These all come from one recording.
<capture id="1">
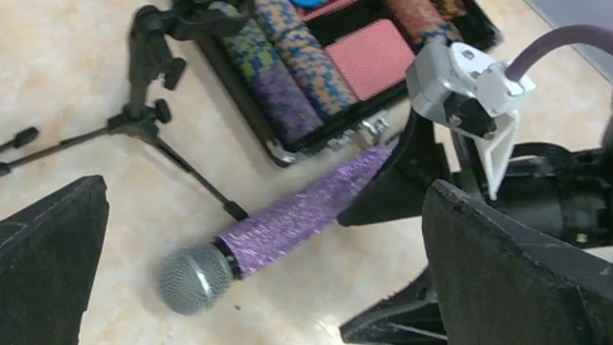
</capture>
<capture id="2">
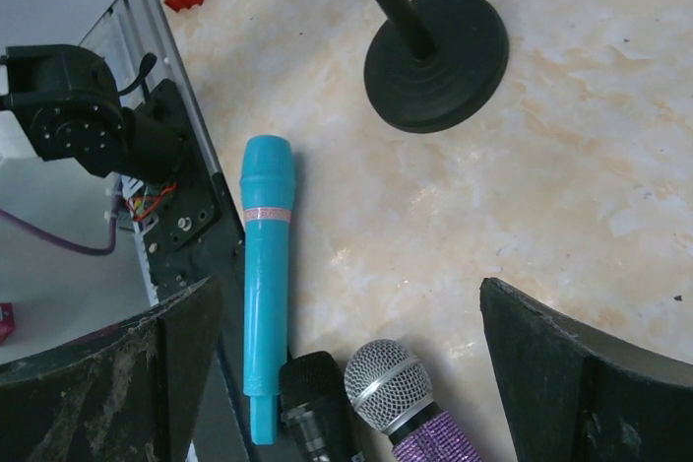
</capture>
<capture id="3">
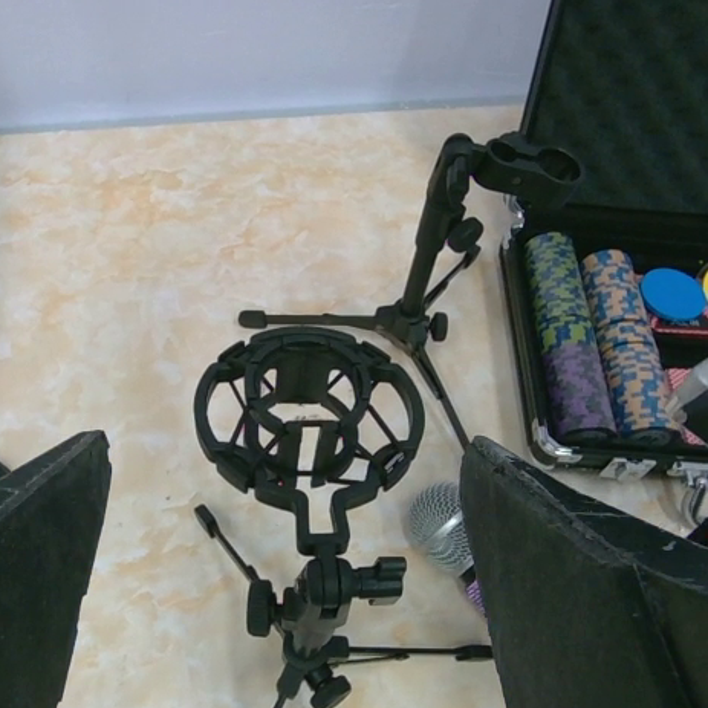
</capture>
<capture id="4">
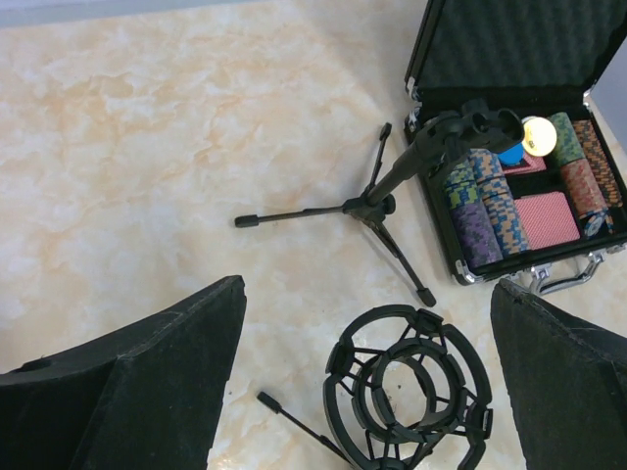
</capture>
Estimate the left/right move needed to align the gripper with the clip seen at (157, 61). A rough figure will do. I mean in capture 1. 6 centimetres left
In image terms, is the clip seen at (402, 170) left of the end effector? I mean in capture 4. No
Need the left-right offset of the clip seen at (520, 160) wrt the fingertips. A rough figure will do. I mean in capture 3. 13 centimetres right
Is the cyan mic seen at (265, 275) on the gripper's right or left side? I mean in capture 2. Left
